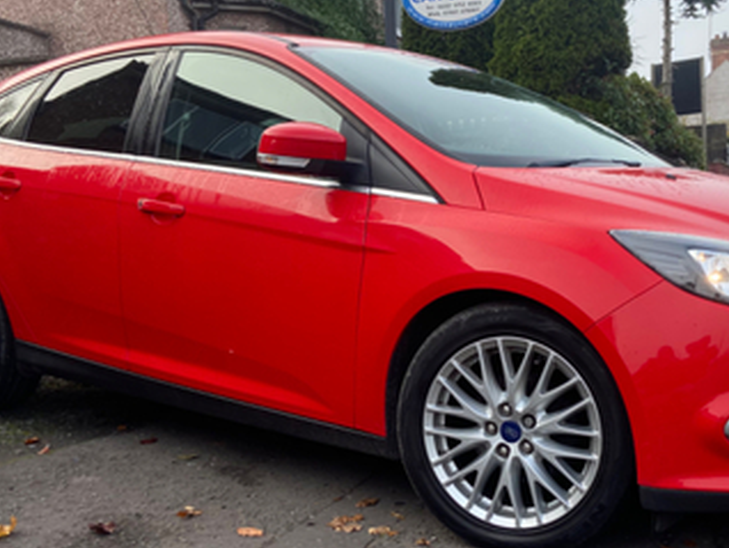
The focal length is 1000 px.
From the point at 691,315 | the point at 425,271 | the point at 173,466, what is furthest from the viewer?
the point at 173,466

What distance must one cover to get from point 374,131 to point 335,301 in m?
0.59

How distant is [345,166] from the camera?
134 inches

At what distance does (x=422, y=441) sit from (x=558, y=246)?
0.77m

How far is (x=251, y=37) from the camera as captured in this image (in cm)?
406

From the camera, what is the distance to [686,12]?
37188 mm

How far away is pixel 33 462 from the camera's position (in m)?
4.21

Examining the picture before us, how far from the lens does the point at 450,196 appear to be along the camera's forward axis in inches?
125

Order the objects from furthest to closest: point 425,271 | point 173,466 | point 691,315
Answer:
point 173,466 → point 425,271 → point 691,315

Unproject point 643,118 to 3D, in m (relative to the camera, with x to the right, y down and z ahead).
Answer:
(4.91, -2.76, 17.26)

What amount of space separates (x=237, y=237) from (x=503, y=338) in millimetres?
1128

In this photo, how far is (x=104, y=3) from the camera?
52.3ft

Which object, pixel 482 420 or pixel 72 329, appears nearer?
pixel 482 420

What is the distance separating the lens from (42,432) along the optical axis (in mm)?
4670

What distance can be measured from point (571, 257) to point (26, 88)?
9.93 ft

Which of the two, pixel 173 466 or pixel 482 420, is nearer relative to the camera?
pixel 482 420

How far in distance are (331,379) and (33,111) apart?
2172 mm

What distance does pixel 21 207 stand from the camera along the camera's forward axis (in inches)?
176

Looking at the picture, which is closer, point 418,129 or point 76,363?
point 418,129

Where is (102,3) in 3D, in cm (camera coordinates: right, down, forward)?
(-394, -410, 1595)

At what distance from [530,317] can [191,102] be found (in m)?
1.78

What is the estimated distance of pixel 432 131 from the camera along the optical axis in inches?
136

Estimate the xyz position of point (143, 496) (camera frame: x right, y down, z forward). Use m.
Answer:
(-0.80, 0.82, 3.76)
